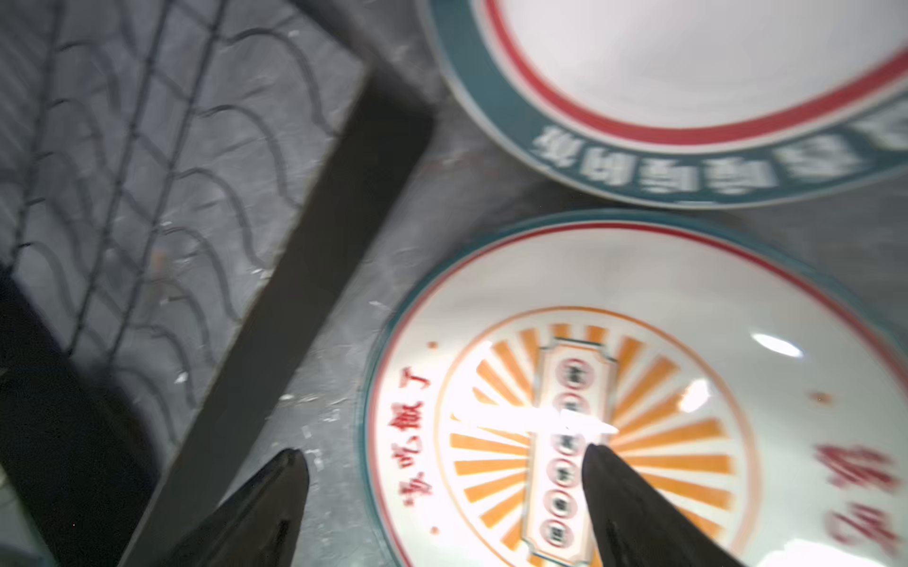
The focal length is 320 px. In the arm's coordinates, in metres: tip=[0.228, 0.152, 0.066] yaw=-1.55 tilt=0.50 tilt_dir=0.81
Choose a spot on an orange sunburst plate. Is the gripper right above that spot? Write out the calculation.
Orange sunburst plate: pixel (663, 393)
Where the gripper would land: (490, 385)
Error right in the image ≈ 0.070 m
Error up in the image ≈ 0.006 m, ignoring height (the point only appears below the landing spot because of the viewpoint)
Image right, in the arm's axes = (cos(yaw), sin(yaw)) = (cos(-1.55), sin(-1.55)) = (0.021, -1.000)
Image up, in the arm's axes = (-sin(yaw), cos(yaw)) = (1.000, 0.021)
Move = error right × image right + error up × image up = 0.070 × (0.021, -1.000) + 0.006 × (1.000, 0.021) = (0.007, -0.070) m
New position = tip + move = (0.228, 0.152) + (0.007, -0.070) = (0.235, 0.082) m
Length of the move = √(0.007² + (-0.070)²) = 0.070 m
Lined up (within 0.02 m)? 0.070 ≥ 0.02, so no
